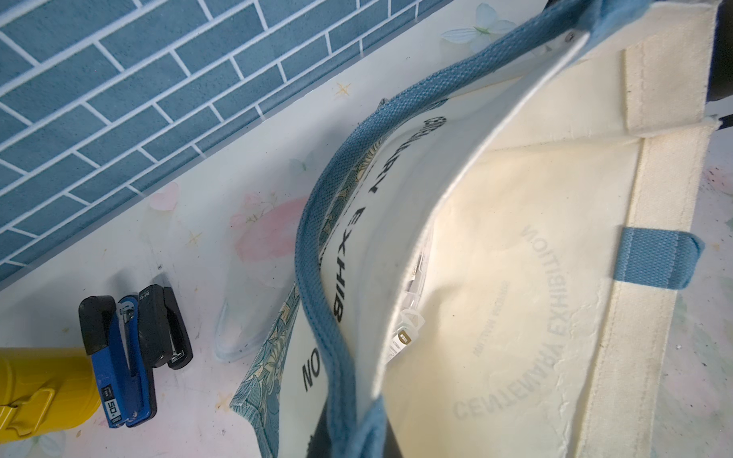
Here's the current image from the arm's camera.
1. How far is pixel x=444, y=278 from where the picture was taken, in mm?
Roughly 288 mm.
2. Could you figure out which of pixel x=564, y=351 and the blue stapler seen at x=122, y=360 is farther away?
The blue stapler seen at x=122, y=360.
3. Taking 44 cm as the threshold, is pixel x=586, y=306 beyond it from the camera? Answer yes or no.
No.
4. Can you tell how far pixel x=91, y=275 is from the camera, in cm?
Roughly 38.6 cm.
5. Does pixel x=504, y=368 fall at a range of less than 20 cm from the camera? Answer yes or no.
No.
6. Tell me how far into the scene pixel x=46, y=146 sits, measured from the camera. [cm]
Roughly 33.9 cm.
